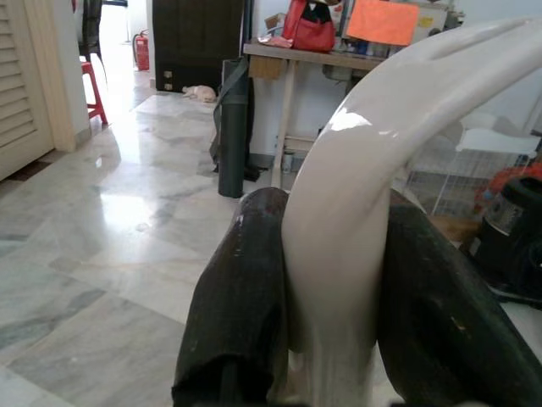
What's the range from the camera to pixel <390, 272> (millimetres)? A rough figure will do. Leave out the unit. 63
For pixel <301, 329> and pixel <47, 308>, whose distance to the camera is larger? pixel <47, 308>
What's the distance from my viewpoint to pixel <91, 293> (millimetres)? A rough figure will do. Leave out the unit. 1063
How far is pixel <95, 315> from where the picture was taken (millimetres)? A rough figure will do. Leave out the unit. 997
Estimate the true distance between pixel <352, 249> and pixel <390, 272>. Report lengths in millimetres. A rough figure will do. Leave out the unit. 10
Could you estimate how far pixel <352, 249> is from the camera (millimetres)? A rough figure will do. Leave out the unit. 60
Camera-to-pixel <10, 241> range (millimetres)? A rough figure will do. Leave out the unit. 1237
